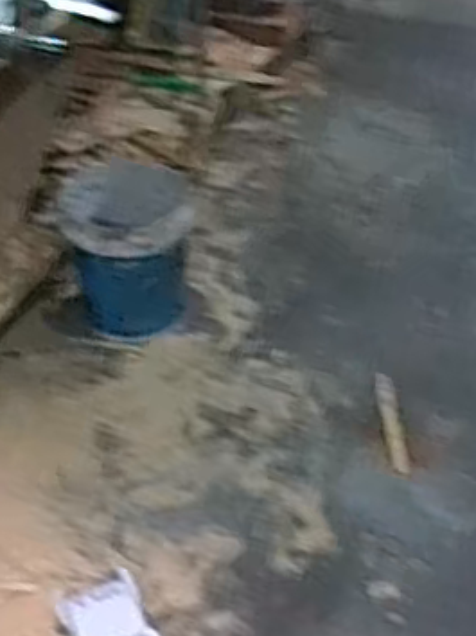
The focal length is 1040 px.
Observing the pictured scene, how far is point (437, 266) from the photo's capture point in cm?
239.3

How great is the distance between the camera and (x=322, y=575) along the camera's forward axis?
1.792 meters

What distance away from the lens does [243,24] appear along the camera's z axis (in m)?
2.674

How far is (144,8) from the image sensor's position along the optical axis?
202.8cm

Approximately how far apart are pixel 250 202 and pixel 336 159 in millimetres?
265

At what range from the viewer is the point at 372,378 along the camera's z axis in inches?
84.12

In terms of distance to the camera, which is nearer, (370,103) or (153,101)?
(153,101)

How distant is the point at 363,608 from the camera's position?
1747 millimetres

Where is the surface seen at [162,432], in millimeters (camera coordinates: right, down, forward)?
(-148, 222, 2015)

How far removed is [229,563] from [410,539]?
1.055 feet

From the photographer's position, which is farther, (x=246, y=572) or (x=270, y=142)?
(x=270, y=142)

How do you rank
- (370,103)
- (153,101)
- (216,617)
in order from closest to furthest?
(216,617)
(153,101)
(370,103)

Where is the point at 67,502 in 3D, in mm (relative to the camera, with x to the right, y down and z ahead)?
(-314, 338, 1889)

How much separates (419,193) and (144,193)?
28.94 inches

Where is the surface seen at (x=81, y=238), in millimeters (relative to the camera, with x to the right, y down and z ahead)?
(-323, -165, 2123)

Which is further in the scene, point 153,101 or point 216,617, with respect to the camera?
point 153,101

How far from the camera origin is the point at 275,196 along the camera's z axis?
258.3 centimetres

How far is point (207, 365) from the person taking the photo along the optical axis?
7.090 ft

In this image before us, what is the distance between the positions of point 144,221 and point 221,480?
1.953ft

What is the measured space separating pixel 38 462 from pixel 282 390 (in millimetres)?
514

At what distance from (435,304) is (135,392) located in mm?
691

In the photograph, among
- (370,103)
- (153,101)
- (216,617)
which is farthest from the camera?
(370,103)

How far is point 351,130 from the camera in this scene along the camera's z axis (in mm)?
2765
